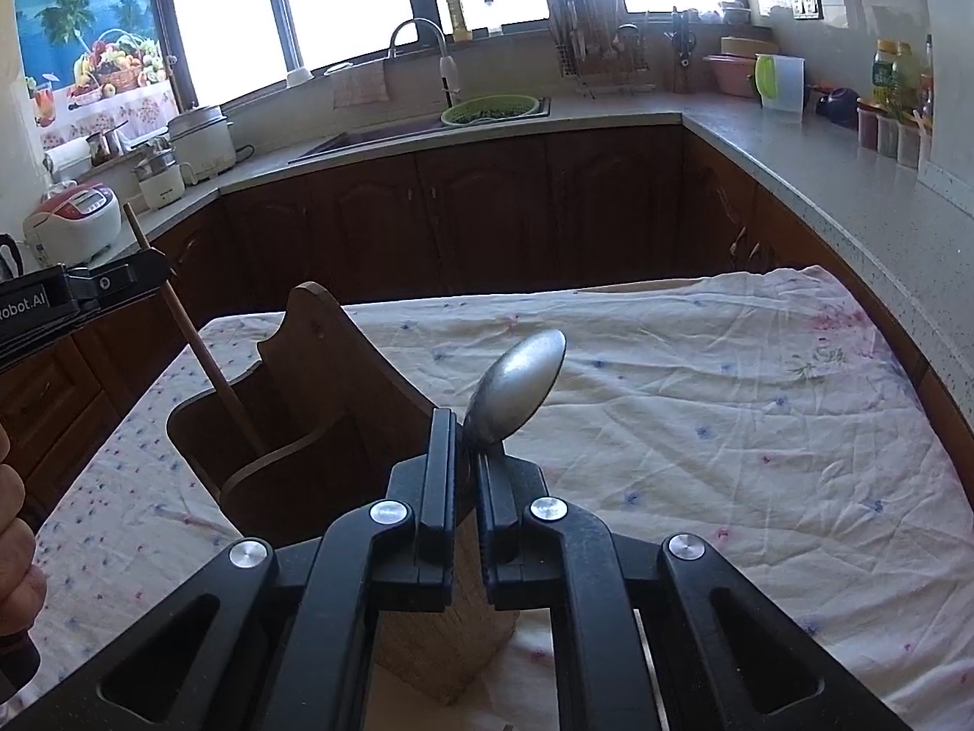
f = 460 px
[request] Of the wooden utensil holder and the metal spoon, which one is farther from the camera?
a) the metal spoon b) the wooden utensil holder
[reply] b
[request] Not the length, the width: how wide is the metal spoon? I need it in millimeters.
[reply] 15 mm
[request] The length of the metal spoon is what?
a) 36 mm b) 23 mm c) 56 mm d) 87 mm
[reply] a
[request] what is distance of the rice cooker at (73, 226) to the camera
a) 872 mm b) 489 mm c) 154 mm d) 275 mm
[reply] a
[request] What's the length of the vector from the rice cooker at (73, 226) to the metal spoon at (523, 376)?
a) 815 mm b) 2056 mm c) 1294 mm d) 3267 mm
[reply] c
